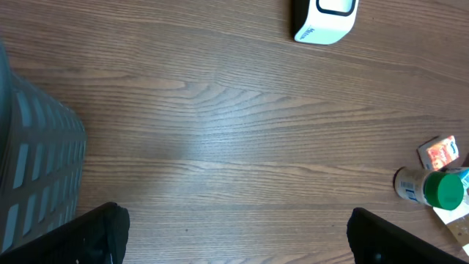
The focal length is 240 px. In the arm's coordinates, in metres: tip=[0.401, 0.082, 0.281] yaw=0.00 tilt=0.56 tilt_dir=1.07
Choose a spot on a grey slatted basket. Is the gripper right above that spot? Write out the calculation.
Grey slatted basket: pixel (42, 135)
Going straight down, the gripper lands at: (181, 158)
Error right in the image: about -0.114 m
Error up in the image: about 0.032 m
Image right, in the arm's axes = (cos(yaw), sin(yaw)) = (cos(0.00), sin(0.00)) = (1.000, 0.000)
Image up, in the arm's axes = (-sin(yaw), cos(yaw)) = (0.000, 1.000)
Move = error right * image right + error up * image up = -0.114 * (1.000, 0.000) + 0.032 * (0.000, 1.000) = (-0.114, 0.032) m
Goal = tip + move = (0.401, 0.082) + (-0.114, 0.032) = (0.287, 0.114) m
Length of the move = sqrt((-0.114)^2 + 0.032^2) = 0.118 m
Lined up (within 0.02 m)? 0.118 >= 0.02, so no
